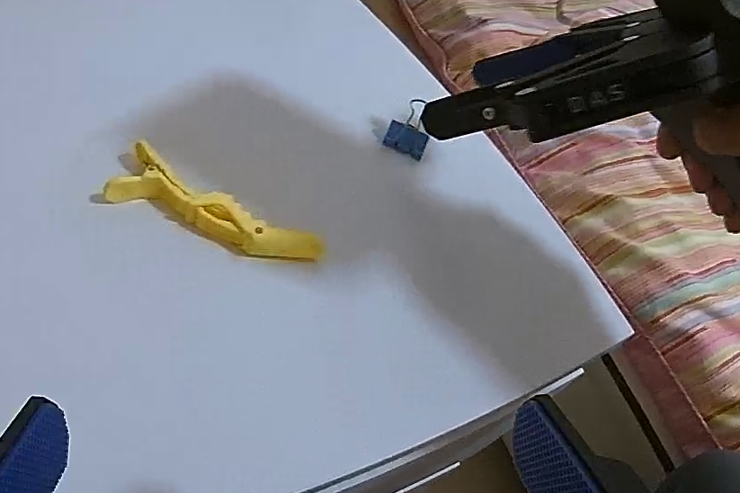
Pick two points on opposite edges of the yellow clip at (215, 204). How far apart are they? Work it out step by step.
Real span ≈ 9.1 cm
Edges: (137, 175), (323, 246)
Span in the image = sqrt((323 - 137)^2 + (246 - 175)^2) = 199 px
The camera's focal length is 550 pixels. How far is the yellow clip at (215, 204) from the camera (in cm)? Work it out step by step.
Distance from the camera = focal length * real span / span in the image = 550 * 9.1 / 199 = 25.2 cm
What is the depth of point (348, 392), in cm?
21.5
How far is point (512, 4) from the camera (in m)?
0.64
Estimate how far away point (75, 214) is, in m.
0.24
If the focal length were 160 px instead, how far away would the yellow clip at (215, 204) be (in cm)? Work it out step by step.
Distance from the camera = focal length * real span / span in the image = 160 * 9.1 / 199 = 7.3 cm
